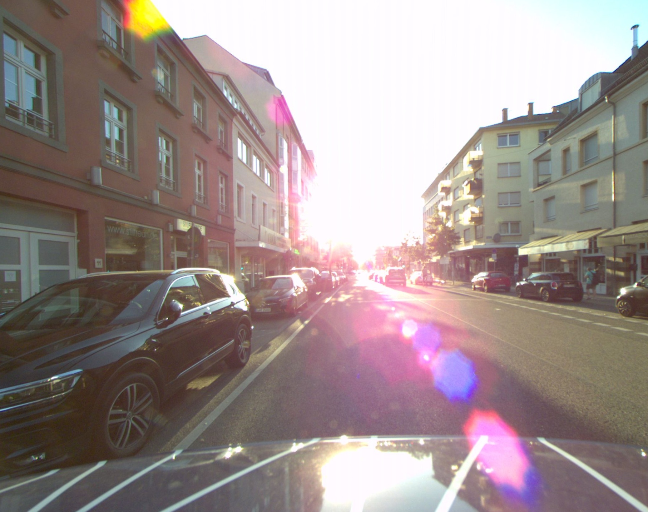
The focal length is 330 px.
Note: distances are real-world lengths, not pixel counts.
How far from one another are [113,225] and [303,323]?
5.83 meters

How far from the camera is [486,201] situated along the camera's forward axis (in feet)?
106

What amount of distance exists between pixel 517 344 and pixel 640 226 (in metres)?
13.4

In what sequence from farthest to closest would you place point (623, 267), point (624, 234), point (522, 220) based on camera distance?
point (522, 220) > point (623, 267) > point (624, 234)

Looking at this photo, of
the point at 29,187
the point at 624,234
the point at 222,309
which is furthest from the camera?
the point at 624,234

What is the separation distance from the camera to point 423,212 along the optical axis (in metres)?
64.1

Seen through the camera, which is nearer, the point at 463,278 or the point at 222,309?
the point at 222,309

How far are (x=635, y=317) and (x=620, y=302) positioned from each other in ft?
2.28

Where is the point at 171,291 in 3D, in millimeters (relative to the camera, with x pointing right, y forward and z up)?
(-1760, 4211, -432)

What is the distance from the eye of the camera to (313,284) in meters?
17.1

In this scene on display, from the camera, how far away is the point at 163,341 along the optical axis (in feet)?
12.0

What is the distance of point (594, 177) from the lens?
16.3 metres

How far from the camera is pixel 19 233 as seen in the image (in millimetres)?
7692

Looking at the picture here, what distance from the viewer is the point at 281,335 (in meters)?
8.89

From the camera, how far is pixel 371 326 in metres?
9.16

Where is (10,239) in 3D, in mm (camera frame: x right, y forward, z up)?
(-6084, 7589, 293)

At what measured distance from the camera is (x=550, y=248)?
18.5m

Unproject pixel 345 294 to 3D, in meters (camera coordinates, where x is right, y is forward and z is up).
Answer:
(1.58, 21.72, -2.60)

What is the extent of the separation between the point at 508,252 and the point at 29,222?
3436cm

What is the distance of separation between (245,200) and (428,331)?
48.7ft

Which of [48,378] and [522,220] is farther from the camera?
[522,220]

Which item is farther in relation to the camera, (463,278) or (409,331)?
(463,278)

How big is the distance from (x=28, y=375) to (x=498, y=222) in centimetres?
3580
